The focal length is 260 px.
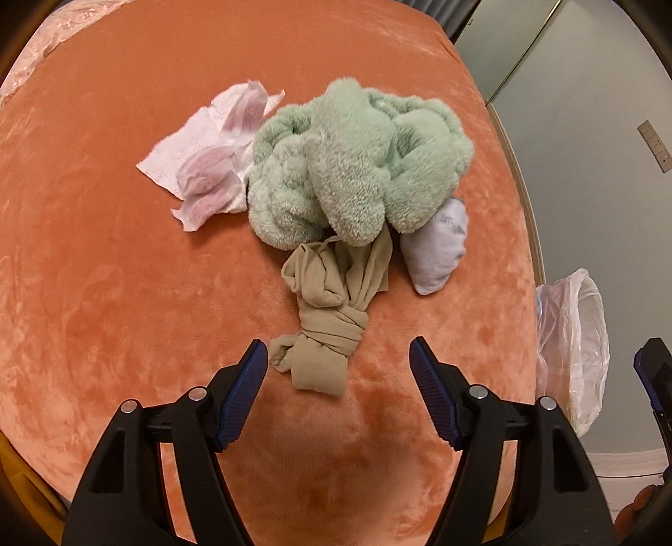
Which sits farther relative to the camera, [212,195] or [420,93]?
[420,93]

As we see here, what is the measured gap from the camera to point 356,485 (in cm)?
13.8

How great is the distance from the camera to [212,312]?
6.03 inches

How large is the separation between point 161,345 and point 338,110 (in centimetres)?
17.2

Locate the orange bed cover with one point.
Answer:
[105,294]

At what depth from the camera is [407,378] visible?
0.174m

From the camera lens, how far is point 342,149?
0.105 metres

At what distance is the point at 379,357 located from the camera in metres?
0.174

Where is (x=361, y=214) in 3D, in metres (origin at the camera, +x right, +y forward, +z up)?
(0.011, 0.116, 0.027)

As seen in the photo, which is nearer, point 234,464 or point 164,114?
point 234,464

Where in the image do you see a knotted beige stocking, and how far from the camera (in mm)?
(328, 319), 135 mm

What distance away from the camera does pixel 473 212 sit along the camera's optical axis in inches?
9.84

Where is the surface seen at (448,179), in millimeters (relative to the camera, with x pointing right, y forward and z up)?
(61, 125, 51)

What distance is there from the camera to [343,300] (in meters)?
0.138

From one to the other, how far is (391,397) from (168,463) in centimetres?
16.6

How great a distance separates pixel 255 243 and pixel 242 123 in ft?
0.325

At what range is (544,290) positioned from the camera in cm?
29.8

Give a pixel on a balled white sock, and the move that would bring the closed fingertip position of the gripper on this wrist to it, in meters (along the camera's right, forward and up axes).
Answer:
[437,248], offset (0.071, 0.041, 0.052)

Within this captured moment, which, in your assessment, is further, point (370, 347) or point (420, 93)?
point (420, 93)

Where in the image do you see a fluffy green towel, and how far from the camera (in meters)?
(356,167), 0.107 meters

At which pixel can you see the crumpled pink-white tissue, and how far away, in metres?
(214, 156), 0.157 metres

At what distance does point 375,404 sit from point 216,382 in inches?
4.69
